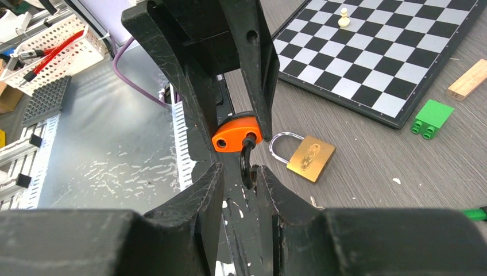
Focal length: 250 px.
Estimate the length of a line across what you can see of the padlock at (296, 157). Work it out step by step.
Real span ≈ 6.3 cm
Edges: (290, 170), (308, 136)
Span in the image = √((308 - 290)² + (170 - 136)²) = 38 px
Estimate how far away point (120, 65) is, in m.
0.705
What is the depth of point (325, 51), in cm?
46.9
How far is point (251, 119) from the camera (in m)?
0.210
